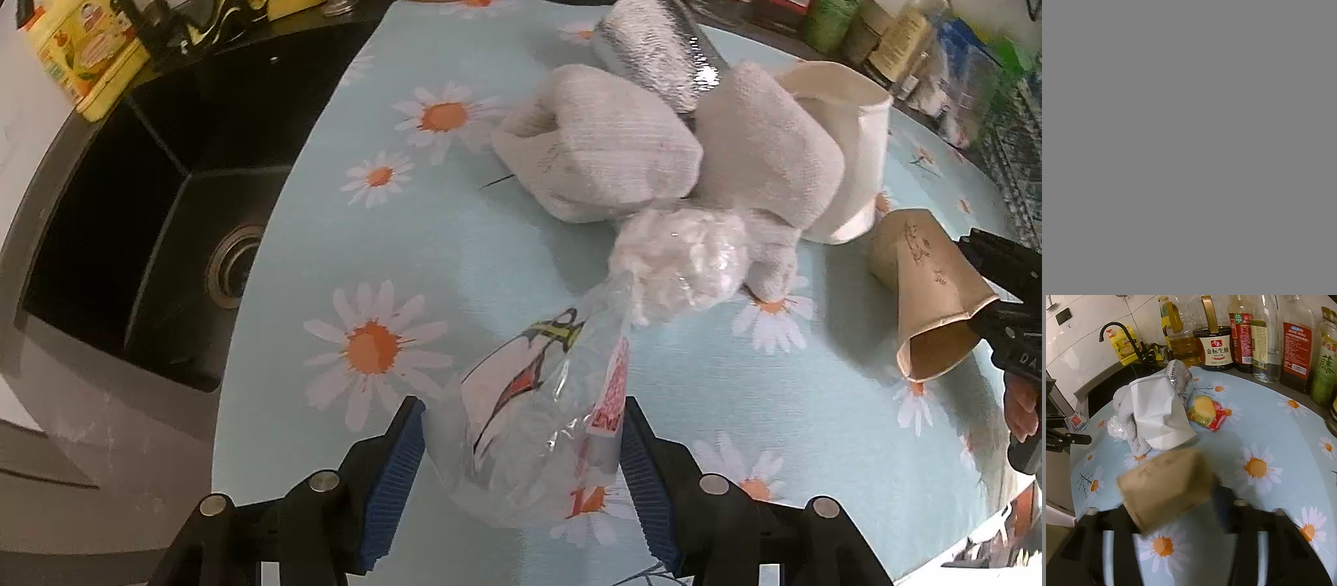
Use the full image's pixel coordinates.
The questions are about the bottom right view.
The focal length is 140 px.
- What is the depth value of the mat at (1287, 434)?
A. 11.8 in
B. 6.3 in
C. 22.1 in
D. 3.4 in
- B
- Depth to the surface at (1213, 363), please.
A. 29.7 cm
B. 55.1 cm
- A
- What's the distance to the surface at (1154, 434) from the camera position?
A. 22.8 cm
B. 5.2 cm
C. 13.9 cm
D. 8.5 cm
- C
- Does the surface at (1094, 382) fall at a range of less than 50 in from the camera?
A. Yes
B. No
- A
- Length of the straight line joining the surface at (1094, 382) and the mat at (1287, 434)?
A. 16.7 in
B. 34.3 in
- B
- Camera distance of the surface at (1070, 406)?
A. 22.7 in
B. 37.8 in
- A
